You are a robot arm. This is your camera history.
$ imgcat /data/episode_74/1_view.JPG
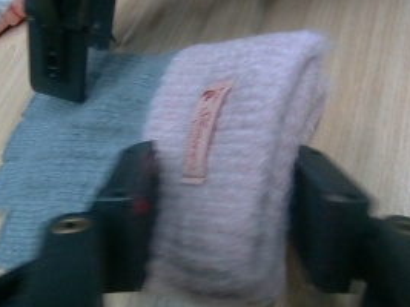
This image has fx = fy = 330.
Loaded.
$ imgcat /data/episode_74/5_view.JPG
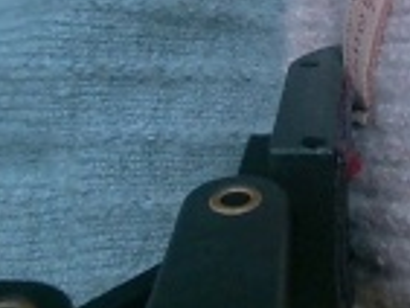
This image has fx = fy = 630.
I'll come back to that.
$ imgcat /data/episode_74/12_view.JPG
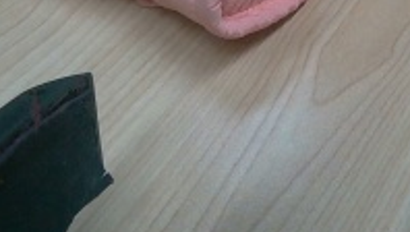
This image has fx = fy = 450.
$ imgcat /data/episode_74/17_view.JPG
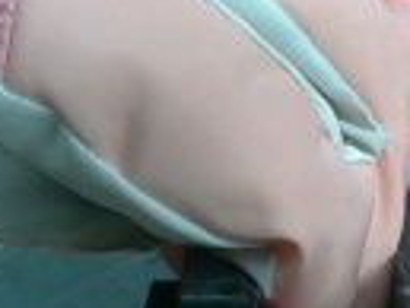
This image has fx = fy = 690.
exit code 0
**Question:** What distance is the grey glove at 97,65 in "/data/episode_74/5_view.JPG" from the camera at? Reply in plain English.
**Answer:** I'd estimate 13.1 centimetres.

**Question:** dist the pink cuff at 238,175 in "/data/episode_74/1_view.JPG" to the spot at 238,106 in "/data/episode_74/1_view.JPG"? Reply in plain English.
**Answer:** That's roughly 2.1 centimetres.

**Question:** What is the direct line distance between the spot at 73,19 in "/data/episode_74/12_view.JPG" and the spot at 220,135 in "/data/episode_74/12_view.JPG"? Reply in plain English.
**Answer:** 8.9 centimetres

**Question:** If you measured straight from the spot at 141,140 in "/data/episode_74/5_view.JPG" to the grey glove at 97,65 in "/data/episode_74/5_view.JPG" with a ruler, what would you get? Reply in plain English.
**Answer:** 1.7 centimetres or so.

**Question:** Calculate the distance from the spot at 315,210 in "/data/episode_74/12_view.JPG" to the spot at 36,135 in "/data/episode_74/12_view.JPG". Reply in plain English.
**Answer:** Roughly 7.7 centimetres in a straight line.

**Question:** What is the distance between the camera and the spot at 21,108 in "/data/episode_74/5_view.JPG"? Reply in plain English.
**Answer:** Somewhere near 13.1 centimetres.

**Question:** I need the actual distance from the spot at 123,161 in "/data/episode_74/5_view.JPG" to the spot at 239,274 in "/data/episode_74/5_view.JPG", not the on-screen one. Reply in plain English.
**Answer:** Best guess: 6.9 centimetres.

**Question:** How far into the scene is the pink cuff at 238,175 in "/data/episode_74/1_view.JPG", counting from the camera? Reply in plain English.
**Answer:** Close to 8.7 centimetres.

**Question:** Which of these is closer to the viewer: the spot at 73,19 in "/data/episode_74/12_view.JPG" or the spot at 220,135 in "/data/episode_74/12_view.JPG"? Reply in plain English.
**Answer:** The spot at 220,135 in "/data/episode_74/12_view.JPG", I think.

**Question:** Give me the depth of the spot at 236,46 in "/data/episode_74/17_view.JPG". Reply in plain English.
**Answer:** Looks like 7.6 centimetres.

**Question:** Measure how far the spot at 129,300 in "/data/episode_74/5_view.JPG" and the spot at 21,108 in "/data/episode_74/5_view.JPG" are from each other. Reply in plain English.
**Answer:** I'd say 7.0 centimetres.

